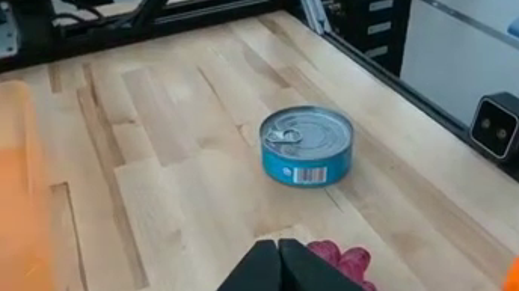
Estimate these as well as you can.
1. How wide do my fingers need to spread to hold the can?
Roughly 8cm.
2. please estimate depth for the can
Roughly 44cm.
